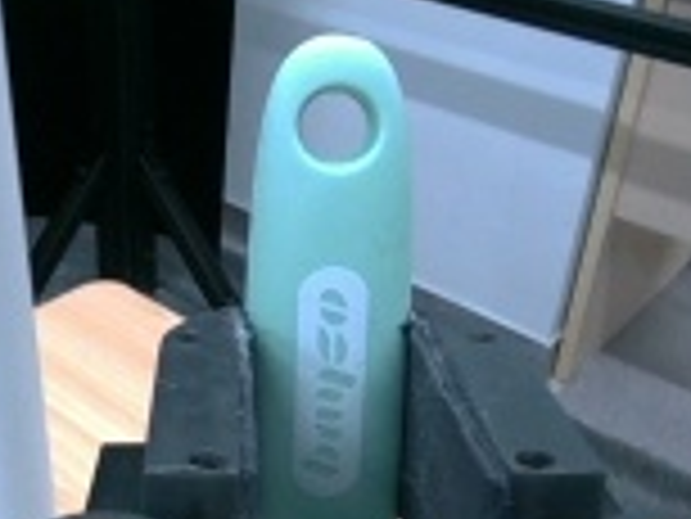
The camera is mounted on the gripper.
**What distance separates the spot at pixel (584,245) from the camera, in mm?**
That's 1578 mm.

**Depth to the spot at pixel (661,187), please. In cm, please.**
The camera is 148.3 cm from the spot at pixel (661,187).

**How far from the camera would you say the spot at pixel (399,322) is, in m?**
Close to 0.104 m.

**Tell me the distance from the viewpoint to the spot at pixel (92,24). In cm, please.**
The camera is 151.2 cm from the spot at pixel (92,24).

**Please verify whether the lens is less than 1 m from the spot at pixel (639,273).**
nope

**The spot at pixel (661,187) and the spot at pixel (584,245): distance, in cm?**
Approximately 15.2 cm.

